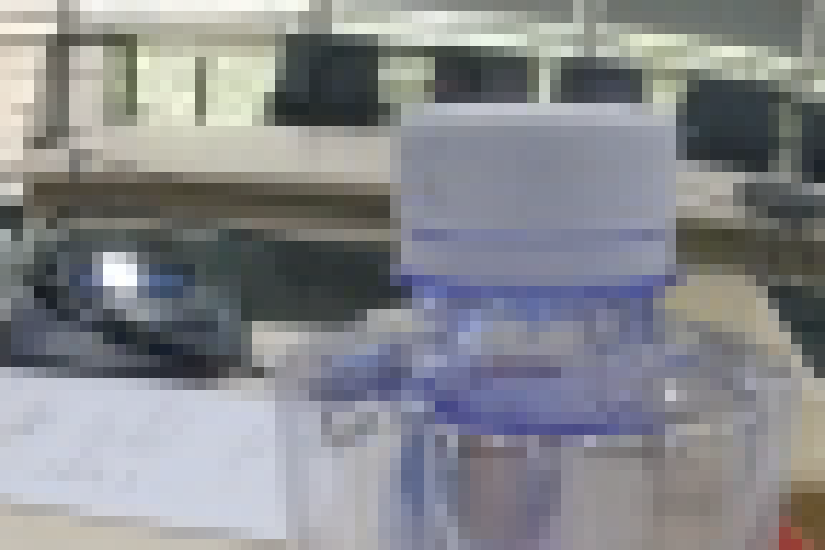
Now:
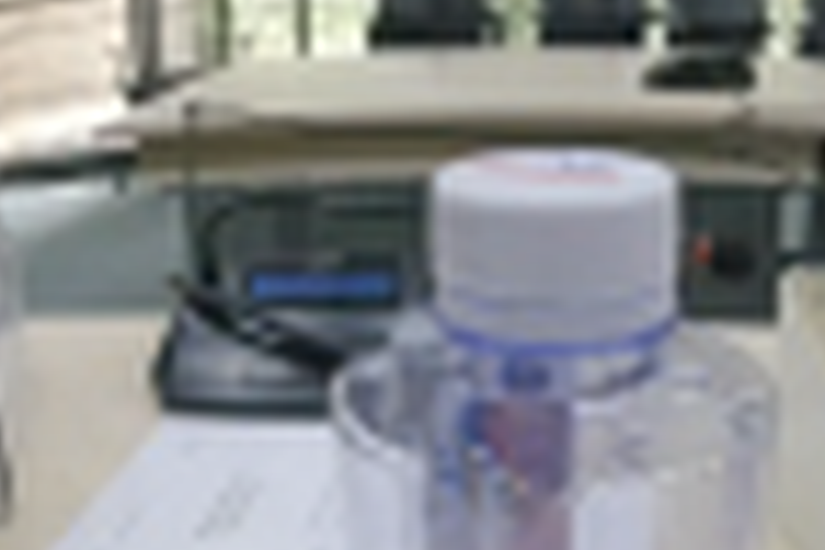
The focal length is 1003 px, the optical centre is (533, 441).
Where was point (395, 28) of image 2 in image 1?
[289, 106]
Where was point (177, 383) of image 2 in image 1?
[11, 343]
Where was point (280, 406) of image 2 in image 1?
[86, 366]
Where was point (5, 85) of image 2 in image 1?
out of view
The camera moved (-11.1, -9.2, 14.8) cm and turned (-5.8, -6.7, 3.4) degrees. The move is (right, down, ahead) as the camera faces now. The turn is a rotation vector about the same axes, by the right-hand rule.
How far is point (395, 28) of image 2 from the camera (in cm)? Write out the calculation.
Same point in image 1: (289, 106)
Lens distortion: too large to triangulate
Depth: about 430.2 cm
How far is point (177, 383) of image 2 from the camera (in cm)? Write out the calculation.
Same point in image 1: (11, 343)
Lens distortion: too large to triangulate
Depth: about 60.0 cm
